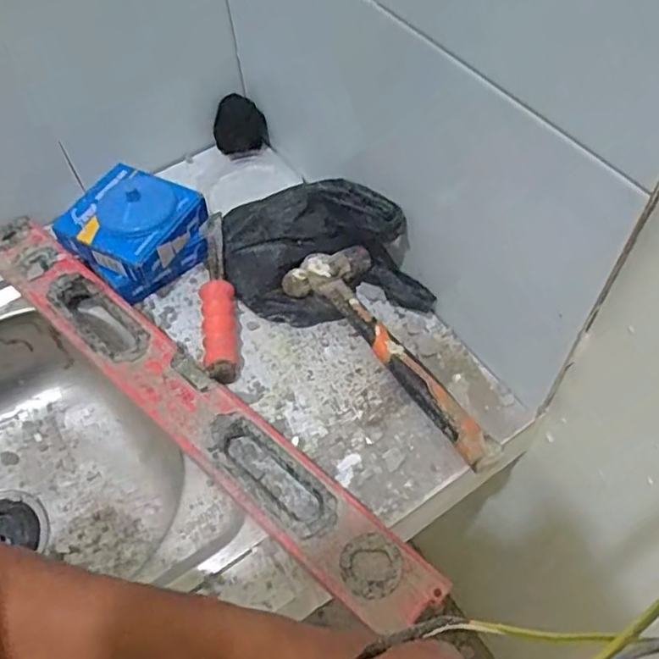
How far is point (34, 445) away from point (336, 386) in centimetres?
37.2

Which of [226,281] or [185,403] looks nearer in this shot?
[185,403]

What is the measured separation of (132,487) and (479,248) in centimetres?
50.7

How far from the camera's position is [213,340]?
574mm

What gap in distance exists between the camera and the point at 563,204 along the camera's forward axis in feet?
2.52

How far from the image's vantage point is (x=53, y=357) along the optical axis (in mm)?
699

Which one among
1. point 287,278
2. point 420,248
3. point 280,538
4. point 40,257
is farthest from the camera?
point 420,248

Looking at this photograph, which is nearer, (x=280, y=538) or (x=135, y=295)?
(x=280, y=538)

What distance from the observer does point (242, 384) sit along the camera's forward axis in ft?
1.89

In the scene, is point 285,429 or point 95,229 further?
point 95,229

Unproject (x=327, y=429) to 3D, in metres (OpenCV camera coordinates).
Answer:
(-0.002, 0.090, 0.550)

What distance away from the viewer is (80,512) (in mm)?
651

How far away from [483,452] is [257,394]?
0.21 meters

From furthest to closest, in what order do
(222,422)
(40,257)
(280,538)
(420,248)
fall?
(420,248) > (40,257) > (222,422) > (280,538)

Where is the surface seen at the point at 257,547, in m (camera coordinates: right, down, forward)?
(-0.058, 0.175, 0.494)

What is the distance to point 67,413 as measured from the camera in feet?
2.33

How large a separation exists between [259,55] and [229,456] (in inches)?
18.30

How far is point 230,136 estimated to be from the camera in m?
0.74

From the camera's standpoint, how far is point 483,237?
78.5 centimetres

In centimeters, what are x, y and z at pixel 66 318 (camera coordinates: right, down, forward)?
(-25.6, -1.0, 59.9)

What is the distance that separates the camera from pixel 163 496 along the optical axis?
0.65 m

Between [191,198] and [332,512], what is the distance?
0.34m
